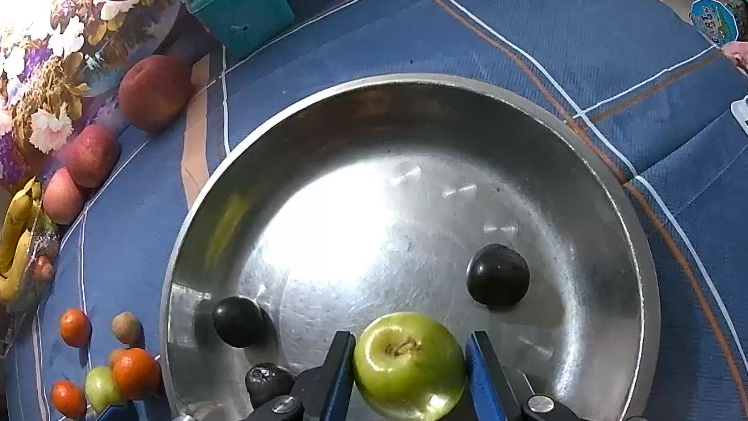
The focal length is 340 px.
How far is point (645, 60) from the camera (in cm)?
16.7
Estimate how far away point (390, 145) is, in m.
0.180
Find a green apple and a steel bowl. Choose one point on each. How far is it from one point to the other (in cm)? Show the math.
Green apple: pixel (409, 375), depth ≈ 9.7 cm
Steel bowl: pixel (620, 227), depth ≈ 11.5 cm
Gap in the image plane ≈ 9.5 cm
Depth gap = 11.5 - 9.7 = 1.8 cm
Straight-line distance = sqrt(gap in the image plane^2 + depth gap^2) = sqrt(9.5^2 + 1.8^2) = 9.7 cm
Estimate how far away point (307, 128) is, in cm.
17.5
